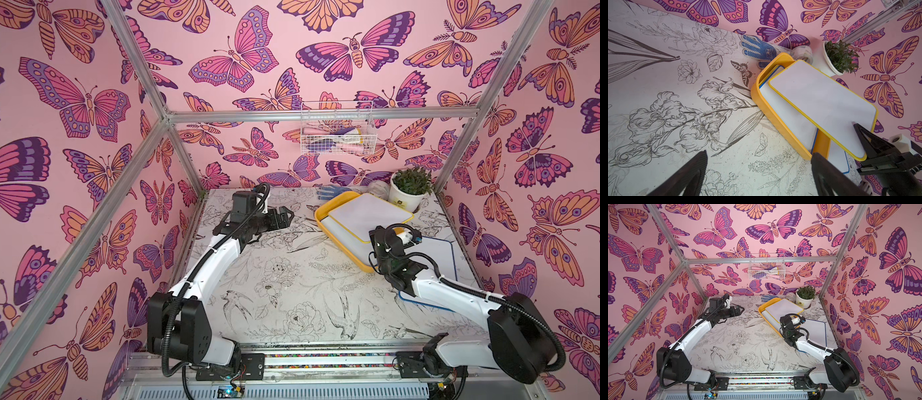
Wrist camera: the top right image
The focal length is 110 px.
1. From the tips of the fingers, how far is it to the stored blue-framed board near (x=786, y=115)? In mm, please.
320 mm
